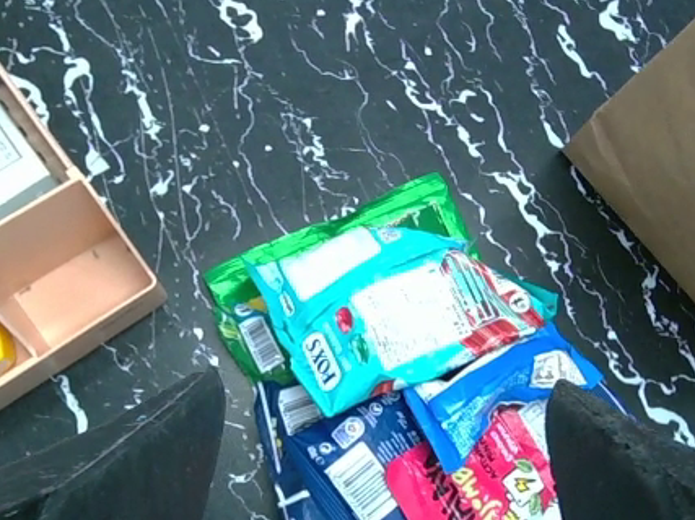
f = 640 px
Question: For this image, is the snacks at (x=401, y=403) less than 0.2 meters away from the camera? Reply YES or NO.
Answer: NO

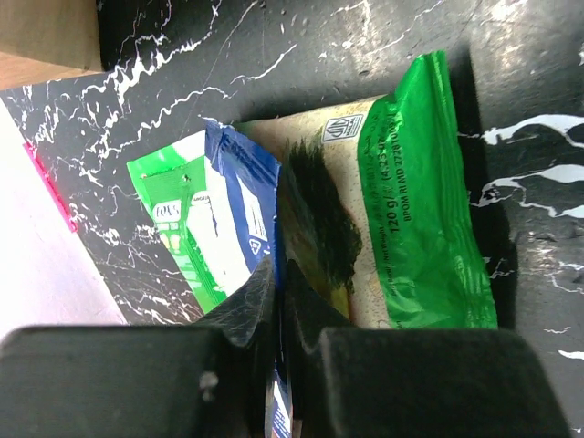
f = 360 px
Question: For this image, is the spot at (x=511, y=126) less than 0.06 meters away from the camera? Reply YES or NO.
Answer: NO

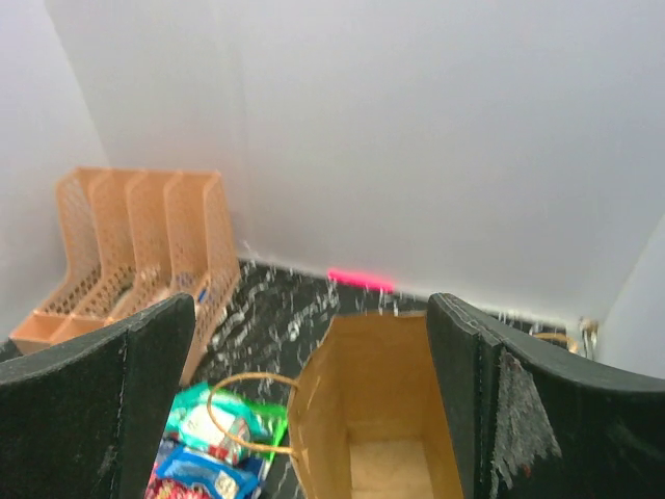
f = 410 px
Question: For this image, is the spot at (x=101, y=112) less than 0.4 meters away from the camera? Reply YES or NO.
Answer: NO

